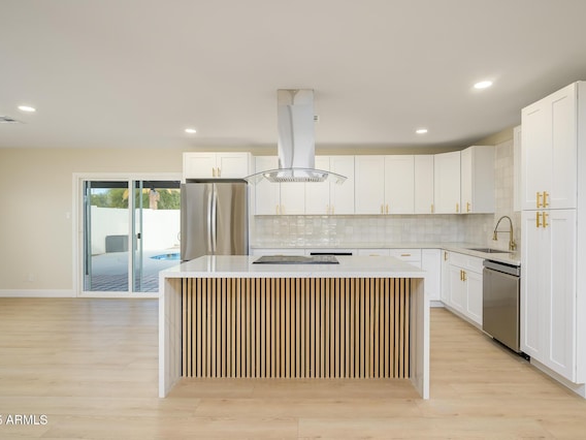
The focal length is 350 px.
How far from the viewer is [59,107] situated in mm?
3612

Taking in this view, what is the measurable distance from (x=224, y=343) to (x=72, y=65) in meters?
2.41

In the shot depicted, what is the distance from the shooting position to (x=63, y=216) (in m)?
5.77

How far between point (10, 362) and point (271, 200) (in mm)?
3390

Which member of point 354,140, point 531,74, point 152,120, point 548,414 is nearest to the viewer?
point 548,414

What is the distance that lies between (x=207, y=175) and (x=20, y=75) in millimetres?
2476

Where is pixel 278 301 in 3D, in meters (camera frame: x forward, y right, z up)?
(2.81, -0.12, -0.65)

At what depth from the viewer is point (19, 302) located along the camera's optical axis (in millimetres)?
5396

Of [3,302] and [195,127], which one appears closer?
[195,127]

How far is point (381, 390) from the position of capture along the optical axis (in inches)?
100

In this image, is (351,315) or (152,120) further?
(152,120)

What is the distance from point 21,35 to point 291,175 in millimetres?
2063

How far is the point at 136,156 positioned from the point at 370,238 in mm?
4006

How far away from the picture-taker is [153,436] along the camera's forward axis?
2049 mm

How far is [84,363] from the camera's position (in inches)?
123

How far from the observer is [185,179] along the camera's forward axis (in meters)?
5.09

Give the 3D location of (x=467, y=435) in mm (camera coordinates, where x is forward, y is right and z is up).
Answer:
(2005, 1029, -1264)

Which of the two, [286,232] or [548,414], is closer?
[548,414]

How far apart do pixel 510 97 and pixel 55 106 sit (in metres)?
4.44

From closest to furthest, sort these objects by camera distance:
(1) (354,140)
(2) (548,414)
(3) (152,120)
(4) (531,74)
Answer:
(2) (548,414)
(4) (531,74)
(3) (152,120)
(1) (354,140)

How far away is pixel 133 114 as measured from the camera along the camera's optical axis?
12.4ft

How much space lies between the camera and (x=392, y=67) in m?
2.58

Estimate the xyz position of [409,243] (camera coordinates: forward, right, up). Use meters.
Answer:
(5.32, 1.80, -0.36)
